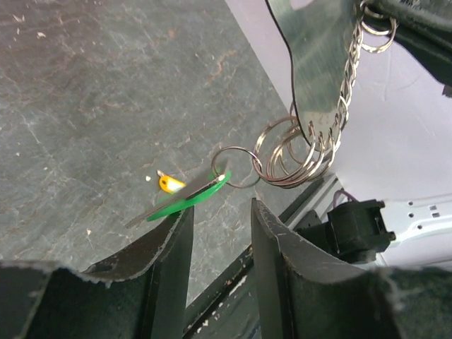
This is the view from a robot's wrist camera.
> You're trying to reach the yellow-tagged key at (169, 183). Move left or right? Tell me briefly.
Looks like left.
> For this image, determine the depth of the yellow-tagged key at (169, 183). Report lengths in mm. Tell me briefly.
Estimated at 383mm.
